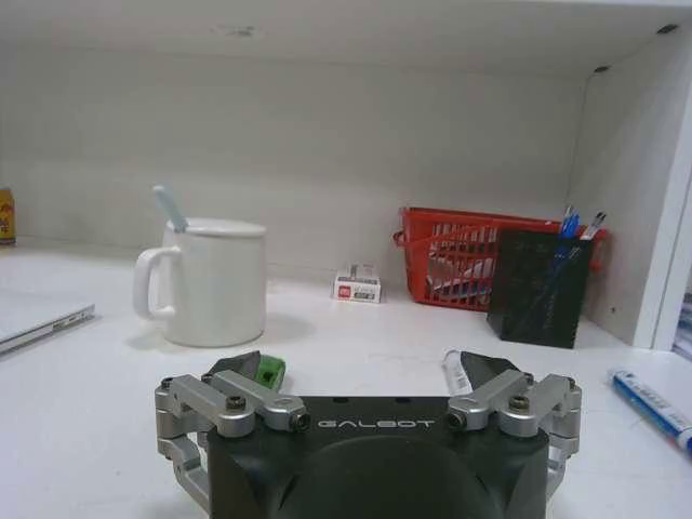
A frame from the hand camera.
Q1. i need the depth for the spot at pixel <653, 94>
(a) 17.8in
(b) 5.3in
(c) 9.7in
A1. a

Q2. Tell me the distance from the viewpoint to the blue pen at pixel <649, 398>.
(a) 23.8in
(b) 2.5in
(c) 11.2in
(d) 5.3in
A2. c

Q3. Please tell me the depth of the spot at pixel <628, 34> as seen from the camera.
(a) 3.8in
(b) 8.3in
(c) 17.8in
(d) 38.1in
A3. c

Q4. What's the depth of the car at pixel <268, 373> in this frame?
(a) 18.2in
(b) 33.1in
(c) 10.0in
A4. c

